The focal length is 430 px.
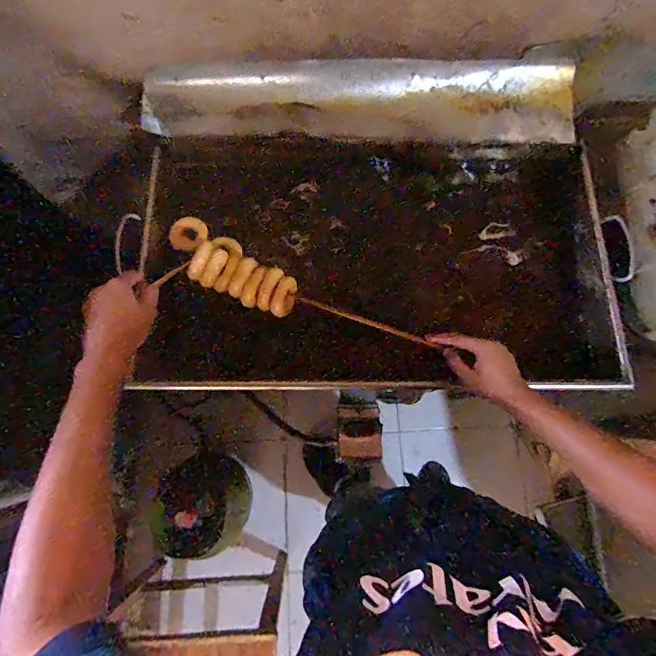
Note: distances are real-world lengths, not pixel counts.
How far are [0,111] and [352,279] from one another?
69.5 centimetres

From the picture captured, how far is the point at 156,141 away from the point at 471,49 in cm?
62.5

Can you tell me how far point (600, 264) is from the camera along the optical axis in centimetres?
79.2

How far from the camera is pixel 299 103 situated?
0.812 metres

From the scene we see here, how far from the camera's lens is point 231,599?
50.38 inches

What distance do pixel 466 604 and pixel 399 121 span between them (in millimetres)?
800

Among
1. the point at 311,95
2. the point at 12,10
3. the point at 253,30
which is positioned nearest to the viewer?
the point at 12,10

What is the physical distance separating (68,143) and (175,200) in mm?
205

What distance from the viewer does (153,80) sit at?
2.438 feet

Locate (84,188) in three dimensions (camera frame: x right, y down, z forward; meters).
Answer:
(-0.438, -0.255, 0.734)

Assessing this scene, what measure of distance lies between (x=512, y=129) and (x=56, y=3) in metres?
0.868

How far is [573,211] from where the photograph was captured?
823 millimetres

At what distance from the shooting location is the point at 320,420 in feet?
3.190

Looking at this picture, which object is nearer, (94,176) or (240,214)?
(94,176)

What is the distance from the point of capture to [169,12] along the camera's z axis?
2.230ft

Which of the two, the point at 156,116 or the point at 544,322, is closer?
the point at 156,116

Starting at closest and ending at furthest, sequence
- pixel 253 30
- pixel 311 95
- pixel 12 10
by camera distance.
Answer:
pixel 12 10 → pixel 253 30 → pixel 311 95

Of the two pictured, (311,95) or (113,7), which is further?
(311,95)

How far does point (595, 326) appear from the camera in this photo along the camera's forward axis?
0.793 m

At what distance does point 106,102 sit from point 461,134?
27.79 inches

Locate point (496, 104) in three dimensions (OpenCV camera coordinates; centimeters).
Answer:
(34.6, -46.4, 84.4)

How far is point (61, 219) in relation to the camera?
71.7 centimetres

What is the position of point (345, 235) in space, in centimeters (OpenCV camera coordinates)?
(3.5, -20.4, 90.9)
